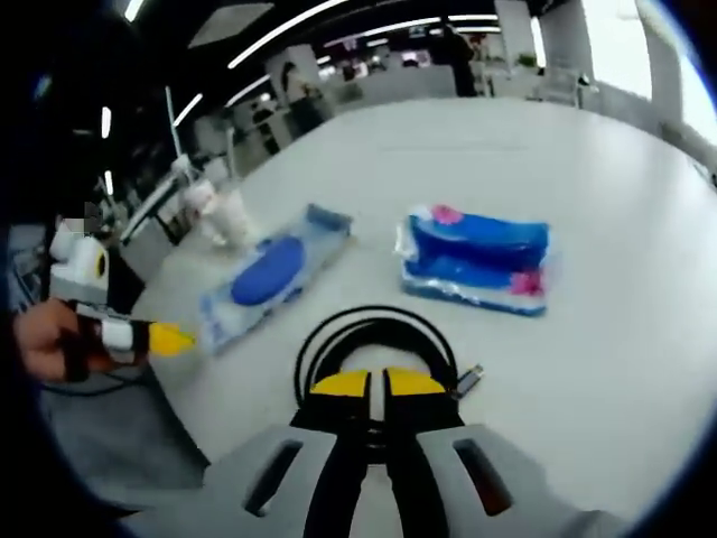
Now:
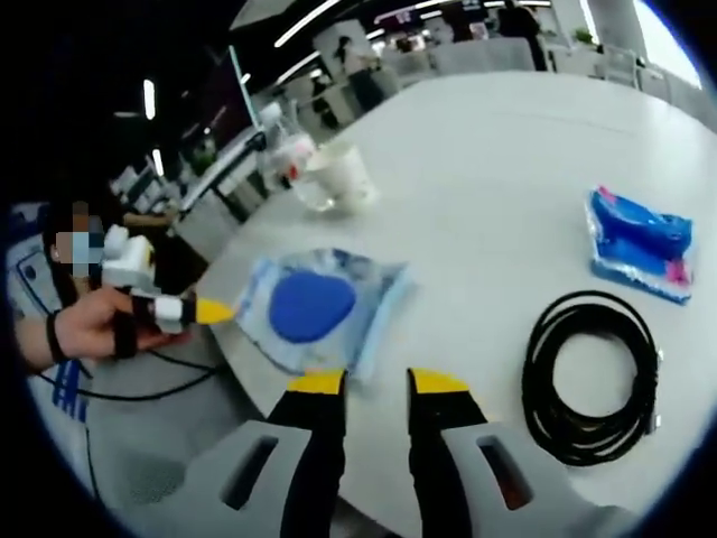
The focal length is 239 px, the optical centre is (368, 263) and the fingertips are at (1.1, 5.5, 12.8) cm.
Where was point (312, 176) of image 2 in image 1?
[207, 218]
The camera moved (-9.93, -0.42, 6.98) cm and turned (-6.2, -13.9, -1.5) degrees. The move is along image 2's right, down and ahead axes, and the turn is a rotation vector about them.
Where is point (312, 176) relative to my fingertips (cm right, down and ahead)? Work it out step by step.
Same point in image 1: (207, 218)
Lens distortion: too large to triangulate
Depth ≈ 26.1 cm
Right of the camera ≈ -6.6 cm
Down from the camera ≈ -10.2 cm
From the fingertips = (right, down, depth) − fingertips = (-6.6, -10.2, 26.1) − (1.1, 5.5, 12.8) = (-7.7, -15.7, 13.3) cm
Would closing now pinch that exact spot? no
